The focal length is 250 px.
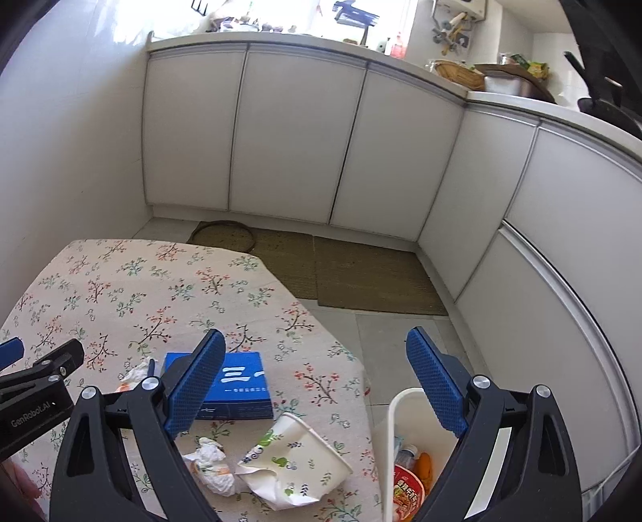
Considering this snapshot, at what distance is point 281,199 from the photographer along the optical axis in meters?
0.90

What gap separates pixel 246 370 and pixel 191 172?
0.84 m

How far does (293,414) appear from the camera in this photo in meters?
0.23

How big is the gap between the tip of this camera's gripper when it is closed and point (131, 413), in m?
0.10

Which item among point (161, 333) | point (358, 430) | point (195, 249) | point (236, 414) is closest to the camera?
point (236, 414)

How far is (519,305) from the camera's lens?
1.465ft

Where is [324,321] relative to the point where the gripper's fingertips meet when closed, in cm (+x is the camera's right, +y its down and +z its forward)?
(2.3, 12.1, 55.7)

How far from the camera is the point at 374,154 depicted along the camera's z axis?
0.80 metres

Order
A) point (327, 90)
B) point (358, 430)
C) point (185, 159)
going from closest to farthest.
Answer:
point (358, 430), point (327, 90), point (185, 159)

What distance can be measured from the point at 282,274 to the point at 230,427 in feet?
2.05

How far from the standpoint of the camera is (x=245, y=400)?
0.20 metres

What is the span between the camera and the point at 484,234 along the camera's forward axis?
60.8 cm

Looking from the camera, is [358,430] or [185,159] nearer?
[358,430]

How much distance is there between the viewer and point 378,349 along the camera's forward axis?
63.7cm

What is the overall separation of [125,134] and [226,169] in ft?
1.41

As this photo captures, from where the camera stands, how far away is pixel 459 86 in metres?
0.60

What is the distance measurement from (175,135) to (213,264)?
0.67 meters

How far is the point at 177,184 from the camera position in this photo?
0.83 metres

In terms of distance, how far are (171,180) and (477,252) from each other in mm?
1114

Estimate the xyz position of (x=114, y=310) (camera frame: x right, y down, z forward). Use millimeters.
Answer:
(-280, 62, 257)

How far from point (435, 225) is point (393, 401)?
2.627ft

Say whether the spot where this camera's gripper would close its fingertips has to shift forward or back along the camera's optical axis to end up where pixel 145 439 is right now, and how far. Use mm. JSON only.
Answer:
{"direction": "back", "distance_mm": 88}

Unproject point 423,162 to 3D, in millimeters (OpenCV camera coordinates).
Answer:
(401, -387, 807)

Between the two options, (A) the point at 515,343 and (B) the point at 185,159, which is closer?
(A) the point at 515,343

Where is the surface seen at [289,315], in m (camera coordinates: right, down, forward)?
(-0.038, 0.073, 0.356)

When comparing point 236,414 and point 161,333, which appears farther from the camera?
point 161,333

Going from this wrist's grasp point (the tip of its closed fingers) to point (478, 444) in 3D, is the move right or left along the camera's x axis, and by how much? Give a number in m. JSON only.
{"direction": "right", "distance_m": 0.041}
